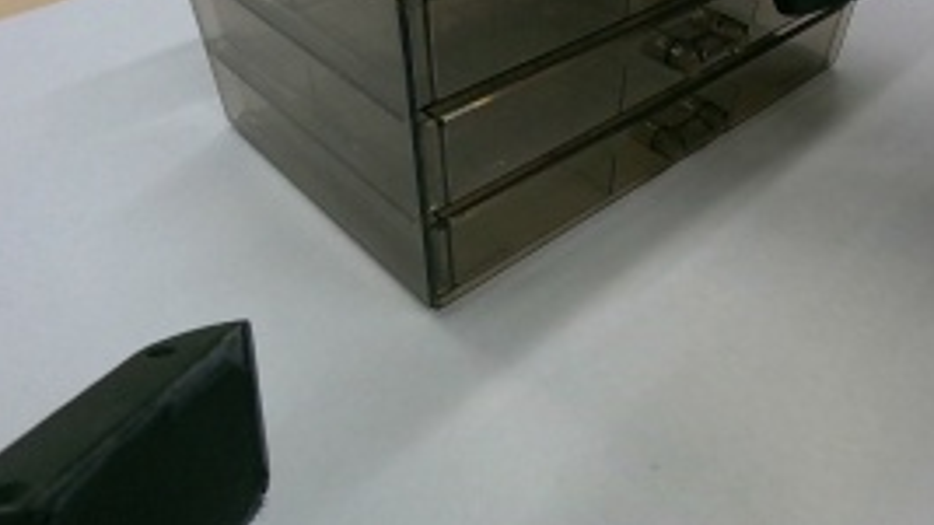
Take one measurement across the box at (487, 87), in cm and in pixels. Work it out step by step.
Physical size ≈ 22.8 cm
Endpoints: (222, 87), (788, 87)
Apparent size = 788 - 222 = 566 px
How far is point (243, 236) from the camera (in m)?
0.260
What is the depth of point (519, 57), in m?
0.204
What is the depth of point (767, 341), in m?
0.243
